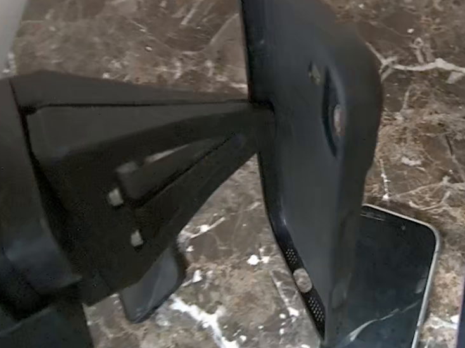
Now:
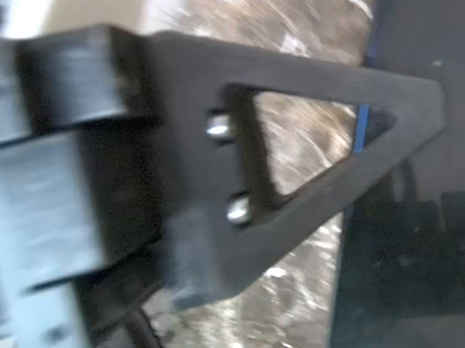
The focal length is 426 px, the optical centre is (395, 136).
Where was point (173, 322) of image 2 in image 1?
out of view
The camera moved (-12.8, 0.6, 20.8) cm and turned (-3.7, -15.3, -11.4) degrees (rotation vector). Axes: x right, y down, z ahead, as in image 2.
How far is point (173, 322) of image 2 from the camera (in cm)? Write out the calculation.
Match in image 1: out of view, so can't triangulate
Estimated depth ≈ 34.6 cm
